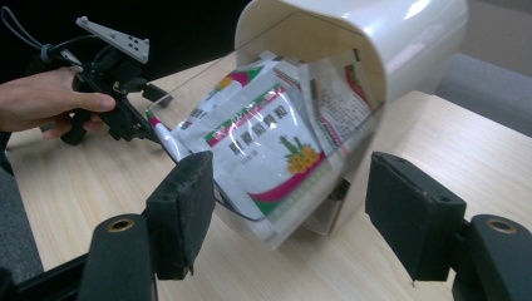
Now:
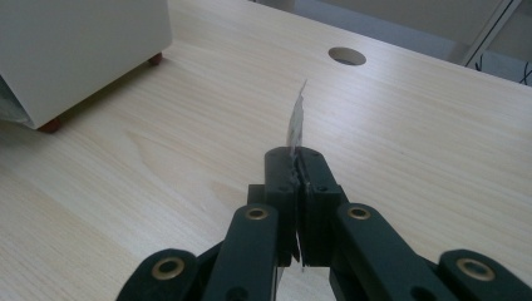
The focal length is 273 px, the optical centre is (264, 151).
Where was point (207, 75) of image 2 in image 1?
hidden
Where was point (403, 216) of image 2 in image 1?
out of view
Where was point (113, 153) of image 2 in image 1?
[373, 265]
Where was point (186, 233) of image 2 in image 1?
out of view
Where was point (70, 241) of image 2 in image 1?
out of view
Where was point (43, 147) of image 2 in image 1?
[322, 246]
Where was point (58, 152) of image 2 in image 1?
[333, 254]
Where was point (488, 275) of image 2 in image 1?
on the gripper
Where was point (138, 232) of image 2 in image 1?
out of view
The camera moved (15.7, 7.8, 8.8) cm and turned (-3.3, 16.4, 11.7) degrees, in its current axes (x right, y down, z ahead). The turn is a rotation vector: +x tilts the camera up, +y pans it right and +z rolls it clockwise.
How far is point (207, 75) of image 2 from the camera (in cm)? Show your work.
In image 1: hidden, so can't triangulate
Depth ≈ 28.2 cm
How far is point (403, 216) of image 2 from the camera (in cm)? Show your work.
In image 1: out of view, so can't triangulate
Depth ≈ 19.1 cm
